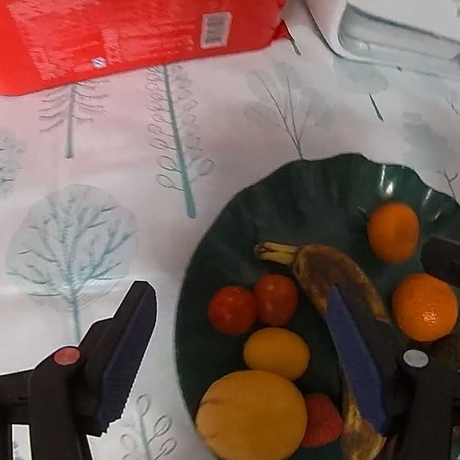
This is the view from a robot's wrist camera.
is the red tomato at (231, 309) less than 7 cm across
Yes.

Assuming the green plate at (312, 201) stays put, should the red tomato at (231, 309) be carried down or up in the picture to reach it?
Up.

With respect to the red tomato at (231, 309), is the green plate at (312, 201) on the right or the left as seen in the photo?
Right.

